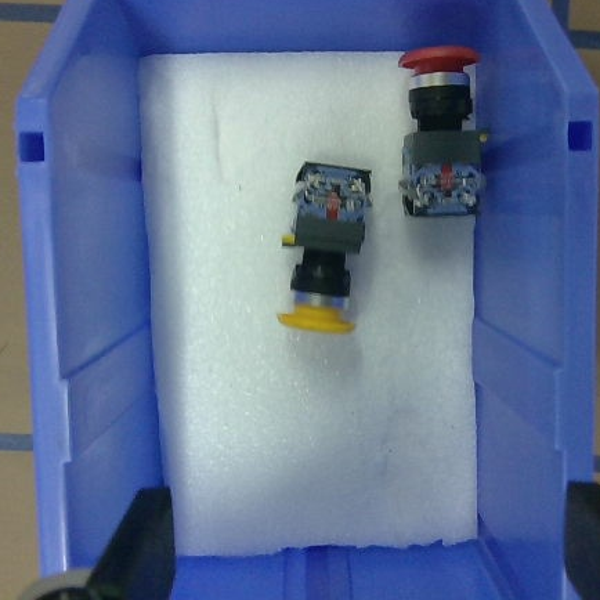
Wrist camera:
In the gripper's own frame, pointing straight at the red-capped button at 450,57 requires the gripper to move up.
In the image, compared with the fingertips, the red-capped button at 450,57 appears higher.
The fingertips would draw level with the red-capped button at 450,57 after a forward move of 0.158 m.
